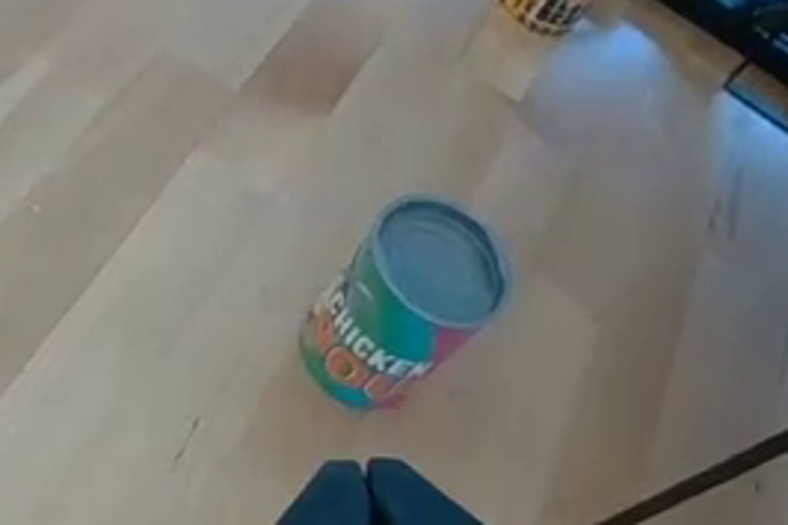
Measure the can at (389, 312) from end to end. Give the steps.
True size ~ 10.0 cm
Opposite edges: (320, 383), (479, 223)
Apparent size = sqrt((479 - 320)**2 + (383 - 223)**2) = 226 px
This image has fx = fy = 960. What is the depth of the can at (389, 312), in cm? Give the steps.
Distance = focal length * true size / apparent size = 960 * 10.0 / 226 = 42.5 cm
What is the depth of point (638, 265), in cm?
56.4
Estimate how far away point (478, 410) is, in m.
0.474
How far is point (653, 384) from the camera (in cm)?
52.4
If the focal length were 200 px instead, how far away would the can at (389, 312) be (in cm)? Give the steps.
Distance = focal length * true size / apparent size = 200 * 10.0 / 226 = 8.8 cm
